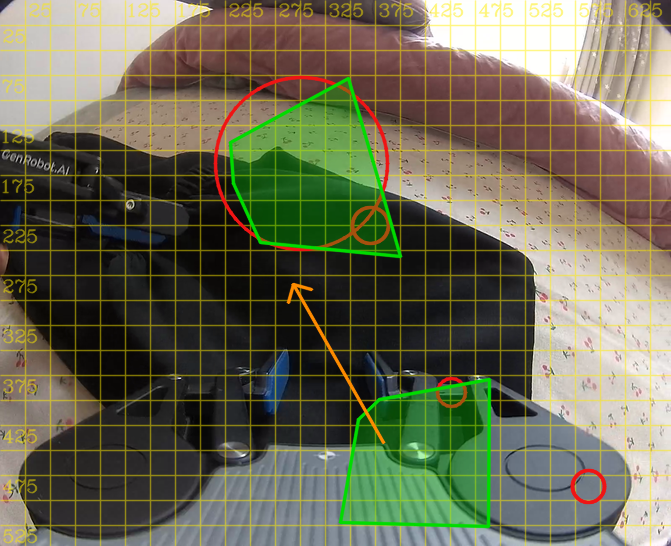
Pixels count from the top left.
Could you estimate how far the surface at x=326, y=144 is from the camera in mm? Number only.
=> 369
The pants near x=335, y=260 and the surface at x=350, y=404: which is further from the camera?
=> pants near x=335, y=260
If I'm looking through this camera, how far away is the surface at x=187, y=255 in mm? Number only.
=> 171
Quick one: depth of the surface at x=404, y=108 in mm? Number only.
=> 433
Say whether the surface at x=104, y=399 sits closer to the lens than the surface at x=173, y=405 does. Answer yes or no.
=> No.
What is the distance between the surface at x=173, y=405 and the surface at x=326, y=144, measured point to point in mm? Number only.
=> 371
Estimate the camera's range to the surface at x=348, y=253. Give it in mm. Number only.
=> 168
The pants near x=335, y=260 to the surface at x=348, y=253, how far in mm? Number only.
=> 8
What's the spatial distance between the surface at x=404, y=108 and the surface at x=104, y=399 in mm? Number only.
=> 525
